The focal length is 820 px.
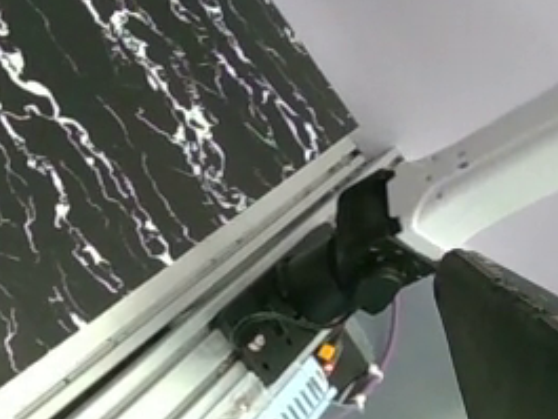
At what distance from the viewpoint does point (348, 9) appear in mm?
926

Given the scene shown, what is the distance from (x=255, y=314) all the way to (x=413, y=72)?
15.24 inches

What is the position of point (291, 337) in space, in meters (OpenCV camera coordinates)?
(0.009, 0.105, 0.687)

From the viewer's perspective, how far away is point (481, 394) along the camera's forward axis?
5.30 inches

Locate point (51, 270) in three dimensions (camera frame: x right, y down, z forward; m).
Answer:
(-0.158, 0.042, 0.560)

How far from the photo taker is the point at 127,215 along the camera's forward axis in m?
0.63

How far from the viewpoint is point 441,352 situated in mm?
853

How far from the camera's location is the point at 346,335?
2.473 feet

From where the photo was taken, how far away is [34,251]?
55.7cm

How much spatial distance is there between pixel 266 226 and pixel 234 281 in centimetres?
8.0

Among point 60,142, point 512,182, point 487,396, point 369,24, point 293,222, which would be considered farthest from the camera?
point 369,24

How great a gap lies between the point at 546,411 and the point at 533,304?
0.049 feet

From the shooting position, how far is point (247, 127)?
31.30 inches

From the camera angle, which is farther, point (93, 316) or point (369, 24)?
point (369, 24)

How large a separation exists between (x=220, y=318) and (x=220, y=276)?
4.0cm

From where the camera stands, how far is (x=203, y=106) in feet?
2.50

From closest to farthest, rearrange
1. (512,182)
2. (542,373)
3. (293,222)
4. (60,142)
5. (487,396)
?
1. (542,373)
2. (487,396)
3. (512,182)
4. (60,142)
5. (293,222)

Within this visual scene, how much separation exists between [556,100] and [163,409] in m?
0.33

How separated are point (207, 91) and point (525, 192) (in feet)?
1.10

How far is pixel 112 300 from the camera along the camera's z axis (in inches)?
23.11

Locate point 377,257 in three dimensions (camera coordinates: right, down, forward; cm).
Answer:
(7.2, 3.5, 62.0)

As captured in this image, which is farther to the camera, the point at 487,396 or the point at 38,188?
the point at 38,188

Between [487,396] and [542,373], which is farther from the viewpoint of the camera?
[487,396]
